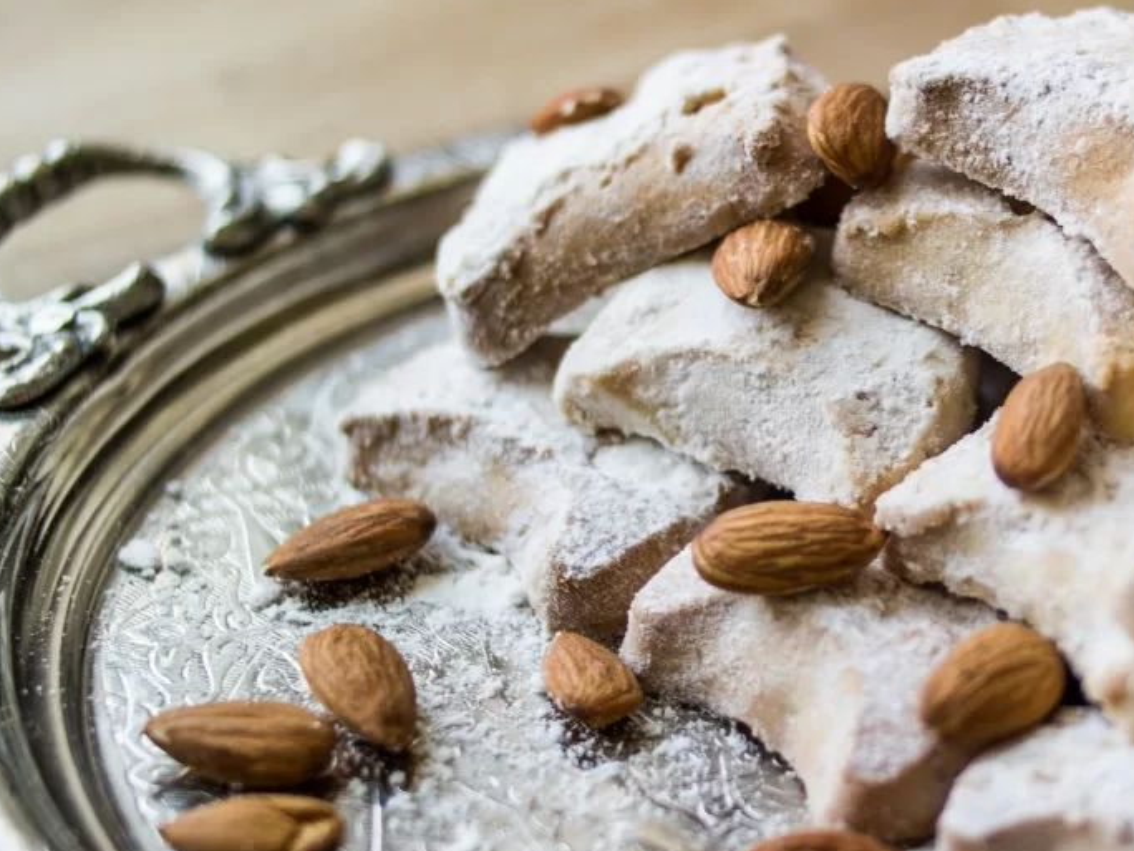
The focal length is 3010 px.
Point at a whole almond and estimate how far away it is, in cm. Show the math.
Position in the image: (246, 742)
Edges: (143, 732), (334, 748)
Apparent size = √((334 − 143)² + (748 − 732)²) = 192 px
Physical size ≈ 2.3 cm
Distance = focal length × physical size ÷ apparent size = 3010 × 2.3 ÷ 192 = 36.1 cm
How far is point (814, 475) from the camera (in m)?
0.380
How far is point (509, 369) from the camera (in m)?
0.411
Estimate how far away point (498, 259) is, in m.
0.398
